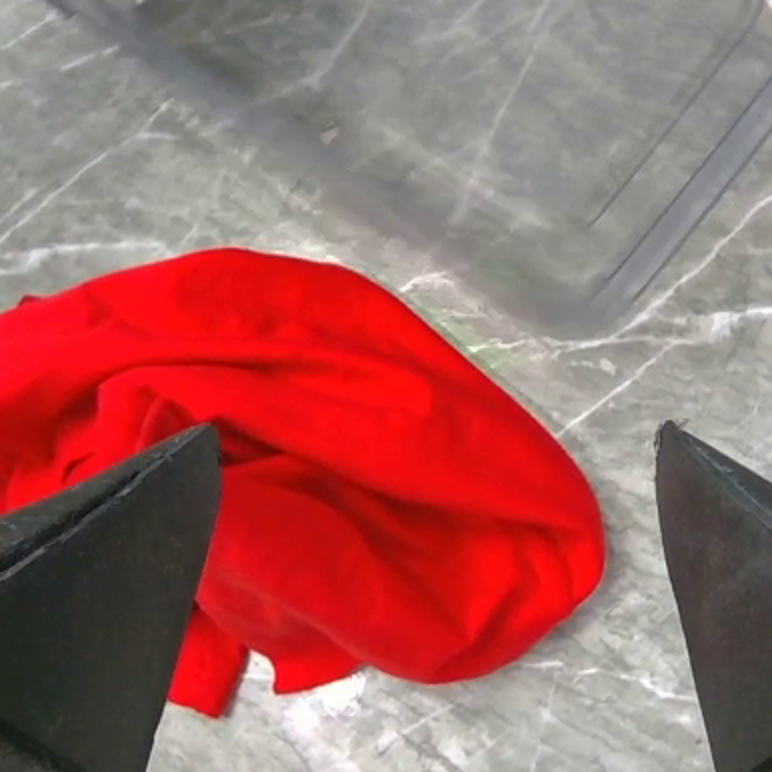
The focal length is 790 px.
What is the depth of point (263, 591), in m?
0.267
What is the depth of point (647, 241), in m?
0.385
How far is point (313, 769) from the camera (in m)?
0.345
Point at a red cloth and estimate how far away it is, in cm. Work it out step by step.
Location: (409, 529)
Edge pixels: (1, 315), (523, 653)
Size in pixels = √((523 − 1)² + (653 − 315)²) = 622 px
Real size ≈ 27.5 cm
Depth = focal length × real size / size in pixels = 790 × 27.5 / 622 = 34.9 cm
